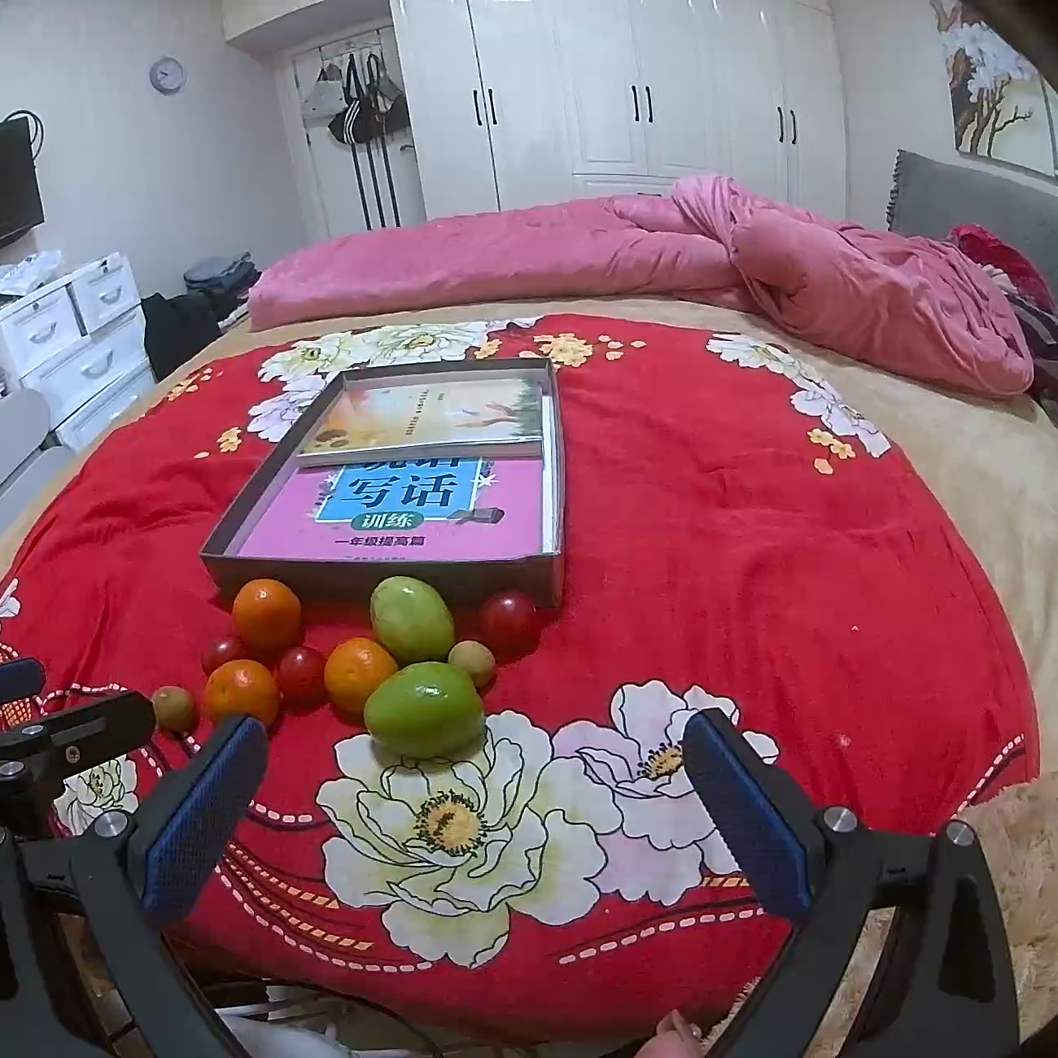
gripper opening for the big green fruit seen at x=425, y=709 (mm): 51
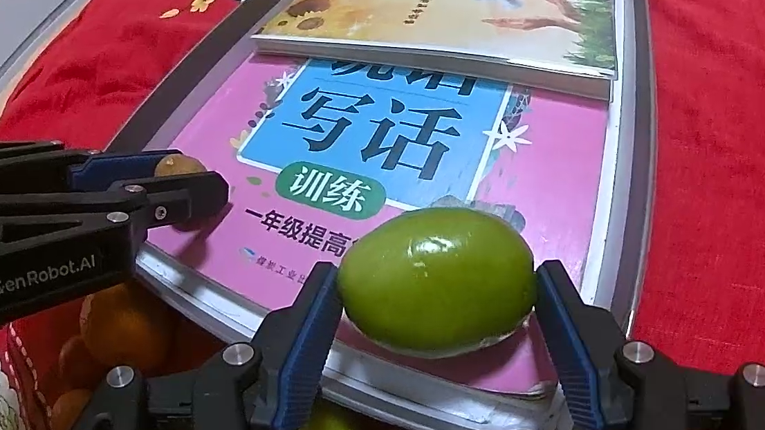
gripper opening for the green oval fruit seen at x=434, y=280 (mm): 52
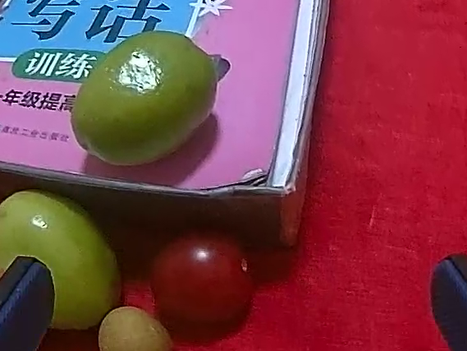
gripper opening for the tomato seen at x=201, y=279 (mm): 32
